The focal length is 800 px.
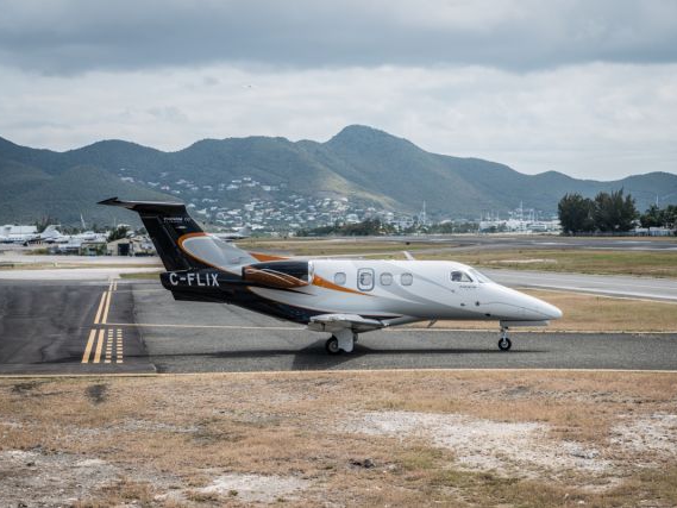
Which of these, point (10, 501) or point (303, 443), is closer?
point (10, 501)

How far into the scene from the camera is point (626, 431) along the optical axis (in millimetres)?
15765

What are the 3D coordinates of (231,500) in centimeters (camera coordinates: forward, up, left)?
(1202, -372, 162)

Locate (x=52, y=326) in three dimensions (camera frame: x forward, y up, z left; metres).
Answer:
(35.88, -3.26, 12.84)

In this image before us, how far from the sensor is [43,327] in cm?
3541

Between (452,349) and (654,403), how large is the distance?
33.3 ft

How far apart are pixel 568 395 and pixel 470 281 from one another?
9228 millimetres

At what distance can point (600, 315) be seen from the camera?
3769 cm

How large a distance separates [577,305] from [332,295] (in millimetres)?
19596

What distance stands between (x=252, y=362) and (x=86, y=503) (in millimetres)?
13501

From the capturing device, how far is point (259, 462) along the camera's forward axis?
1395 centimetres

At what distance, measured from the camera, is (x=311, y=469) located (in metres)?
13.6

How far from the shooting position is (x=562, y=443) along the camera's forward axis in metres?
15.0

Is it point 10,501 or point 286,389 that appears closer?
point 10,501

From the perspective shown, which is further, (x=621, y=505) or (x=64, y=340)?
(x=64, y=340)

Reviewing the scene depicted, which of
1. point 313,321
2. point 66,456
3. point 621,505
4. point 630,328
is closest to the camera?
point 621,505

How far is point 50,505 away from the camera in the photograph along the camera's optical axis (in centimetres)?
1187

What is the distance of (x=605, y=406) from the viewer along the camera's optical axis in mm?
17926

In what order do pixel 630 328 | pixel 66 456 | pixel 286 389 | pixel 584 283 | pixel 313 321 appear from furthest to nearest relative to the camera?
1. pixel 584 283
2. pixel 630 328
3. pixel 313 321
4. pixel 286 389
5. pixel 66 456

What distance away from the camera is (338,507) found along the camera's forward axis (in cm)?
1165

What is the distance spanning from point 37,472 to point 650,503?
32.4 feet

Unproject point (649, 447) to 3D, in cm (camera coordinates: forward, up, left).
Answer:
(1459, -357, -572)

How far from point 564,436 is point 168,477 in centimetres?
755
